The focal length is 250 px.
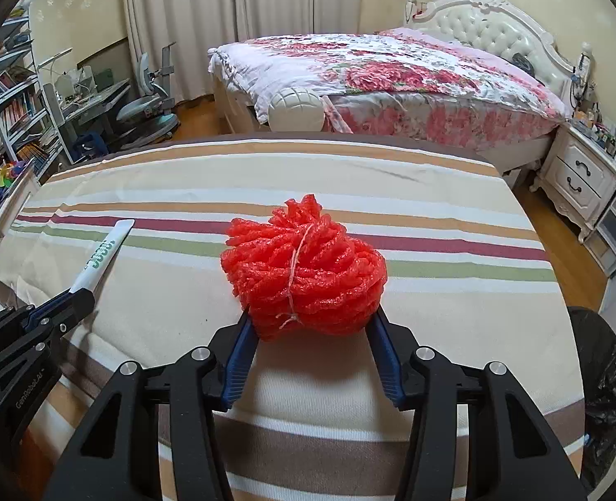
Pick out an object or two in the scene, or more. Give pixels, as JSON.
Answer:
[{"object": "white nightstand", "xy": [581, 177]}, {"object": "black trash bag", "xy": [602, 388]}]

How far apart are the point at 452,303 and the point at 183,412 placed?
141 mm

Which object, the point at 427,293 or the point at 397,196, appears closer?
the point at 427,293

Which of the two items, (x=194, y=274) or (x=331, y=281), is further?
(x=194, y=274)

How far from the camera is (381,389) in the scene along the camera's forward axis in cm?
10.6

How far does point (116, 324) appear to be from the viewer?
0.422ft

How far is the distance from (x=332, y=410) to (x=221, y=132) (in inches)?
78.44

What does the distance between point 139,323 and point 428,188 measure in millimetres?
238

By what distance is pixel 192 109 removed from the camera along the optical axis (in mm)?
2161

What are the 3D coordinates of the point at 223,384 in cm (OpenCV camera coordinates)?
(-2.6, 4.2, 6.8)

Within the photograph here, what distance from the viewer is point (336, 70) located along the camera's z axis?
0.416m

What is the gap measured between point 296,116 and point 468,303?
34.0 cm

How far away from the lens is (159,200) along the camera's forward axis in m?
0.204

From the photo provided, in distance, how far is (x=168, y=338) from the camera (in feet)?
0.411

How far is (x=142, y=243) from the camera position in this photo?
17.1cm

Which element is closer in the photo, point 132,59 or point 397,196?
point 397,196

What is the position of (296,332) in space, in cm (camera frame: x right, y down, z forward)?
(-0.6, 4.2, 12.7)

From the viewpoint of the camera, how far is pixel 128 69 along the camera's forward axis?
5.048 feet
